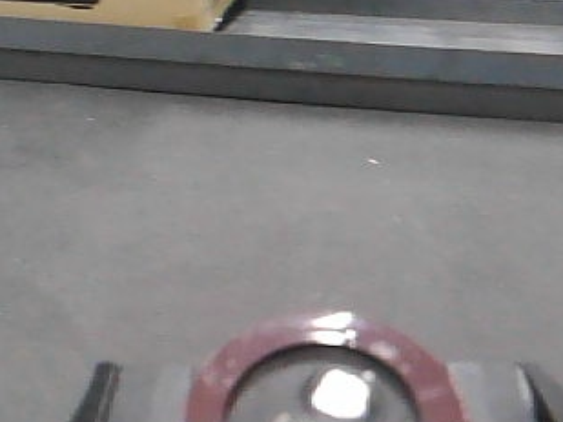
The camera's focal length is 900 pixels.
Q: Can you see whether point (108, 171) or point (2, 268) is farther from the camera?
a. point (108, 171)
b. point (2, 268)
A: a
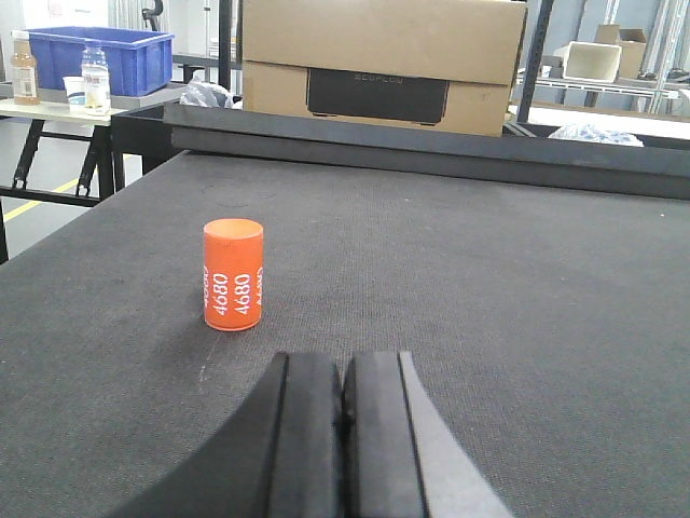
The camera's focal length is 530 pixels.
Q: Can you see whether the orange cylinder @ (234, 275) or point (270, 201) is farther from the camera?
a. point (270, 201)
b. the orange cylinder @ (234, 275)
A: a
